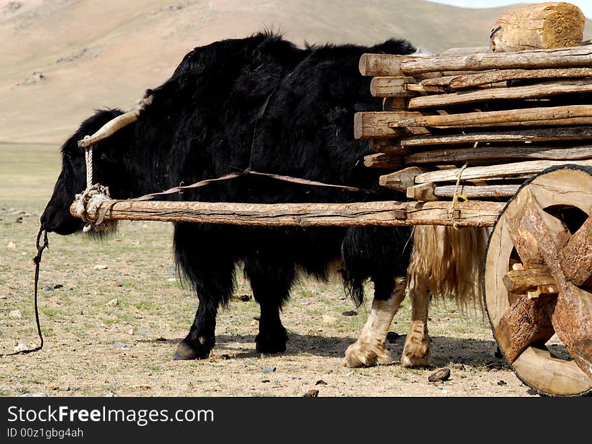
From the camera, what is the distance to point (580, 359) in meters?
7.39

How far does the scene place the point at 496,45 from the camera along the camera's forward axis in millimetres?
9227

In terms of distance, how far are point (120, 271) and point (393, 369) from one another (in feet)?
29.3

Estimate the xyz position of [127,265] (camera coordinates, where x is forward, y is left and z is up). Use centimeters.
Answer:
(2037, 198, -51)

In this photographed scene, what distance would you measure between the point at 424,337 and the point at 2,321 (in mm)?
4542

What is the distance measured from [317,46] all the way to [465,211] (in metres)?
3.77

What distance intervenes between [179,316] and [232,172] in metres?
3.72

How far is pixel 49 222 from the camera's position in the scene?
13273 millimetres

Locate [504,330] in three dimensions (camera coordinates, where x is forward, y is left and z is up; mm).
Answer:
(8234, -990, -513)

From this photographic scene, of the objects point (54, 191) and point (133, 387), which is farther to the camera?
point (54, 191)

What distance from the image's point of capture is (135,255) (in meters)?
22.0

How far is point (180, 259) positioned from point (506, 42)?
4233mm

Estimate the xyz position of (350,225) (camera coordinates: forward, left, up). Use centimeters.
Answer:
(920, -29, -2)

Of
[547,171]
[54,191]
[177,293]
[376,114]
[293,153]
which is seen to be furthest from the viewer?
[177,293]

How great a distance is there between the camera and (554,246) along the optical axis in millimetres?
7660

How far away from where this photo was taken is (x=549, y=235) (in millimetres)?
7715

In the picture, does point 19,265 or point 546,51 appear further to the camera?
point 19,265

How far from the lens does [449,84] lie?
28.7 feet

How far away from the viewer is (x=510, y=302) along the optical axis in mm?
8242

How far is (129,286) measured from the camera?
1770 centimetres

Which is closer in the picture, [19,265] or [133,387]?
[133,387]

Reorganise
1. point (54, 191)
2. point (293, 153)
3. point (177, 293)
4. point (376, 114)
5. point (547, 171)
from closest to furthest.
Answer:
point (547, 171)
point (376, 114)
point (293, 153)
point (54, 191)
point (177, 293)

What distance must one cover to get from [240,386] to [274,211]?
102cm
